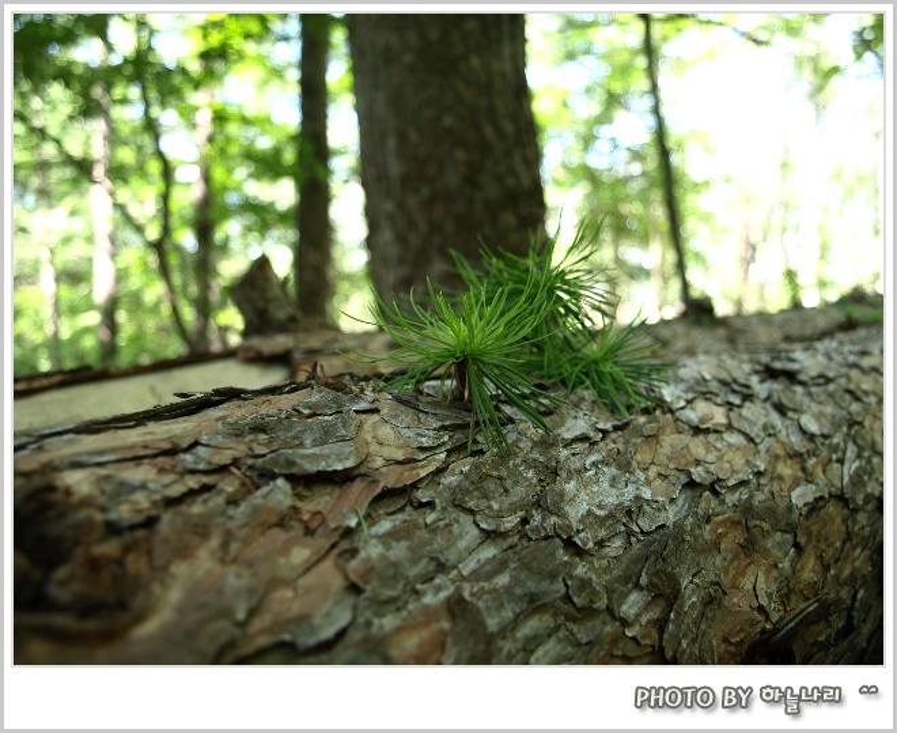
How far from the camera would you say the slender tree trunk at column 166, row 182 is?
approx. 8.4 ft
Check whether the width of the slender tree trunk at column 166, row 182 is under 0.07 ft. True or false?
false
